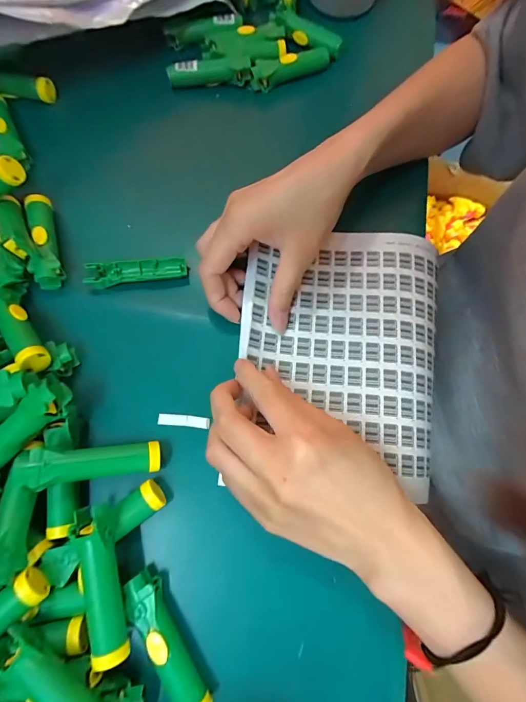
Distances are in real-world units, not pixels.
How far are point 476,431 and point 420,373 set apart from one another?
0.074 metres

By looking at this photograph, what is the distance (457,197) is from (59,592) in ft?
3.244

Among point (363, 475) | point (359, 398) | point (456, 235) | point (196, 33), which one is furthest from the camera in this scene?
point (456, 235)

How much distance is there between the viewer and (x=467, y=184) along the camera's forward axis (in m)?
0.810

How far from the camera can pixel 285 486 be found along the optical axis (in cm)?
18.4

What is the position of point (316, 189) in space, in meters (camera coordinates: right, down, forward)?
(0.034, -0.103, 0.233)

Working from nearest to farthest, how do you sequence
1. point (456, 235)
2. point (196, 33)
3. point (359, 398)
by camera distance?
1. point (359, 398)
2. point (196, 33)
3. point (456, 235)

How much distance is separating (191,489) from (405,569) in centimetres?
14.3

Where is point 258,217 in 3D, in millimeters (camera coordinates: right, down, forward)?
(-3, -87, 237)

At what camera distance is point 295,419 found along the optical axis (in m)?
0.200

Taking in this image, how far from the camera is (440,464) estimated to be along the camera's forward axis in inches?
12.60

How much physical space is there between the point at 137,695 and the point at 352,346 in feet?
0.829

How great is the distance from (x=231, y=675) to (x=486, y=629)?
0.485ft

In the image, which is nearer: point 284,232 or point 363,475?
point 363,475

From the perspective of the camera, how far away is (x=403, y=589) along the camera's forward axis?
0.632 feet

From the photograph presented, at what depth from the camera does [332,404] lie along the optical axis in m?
0.266

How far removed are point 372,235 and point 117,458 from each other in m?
0.257

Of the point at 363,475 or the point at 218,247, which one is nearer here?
the point at 363,475

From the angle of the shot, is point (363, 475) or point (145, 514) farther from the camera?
point (145, 514)

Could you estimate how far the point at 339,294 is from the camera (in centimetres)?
29.1

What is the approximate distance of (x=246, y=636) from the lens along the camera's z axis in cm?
23.4

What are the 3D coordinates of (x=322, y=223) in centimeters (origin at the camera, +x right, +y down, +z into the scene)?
(4.0, -8.5, 24.5)

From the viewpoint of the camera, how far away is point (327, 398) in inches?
10.51
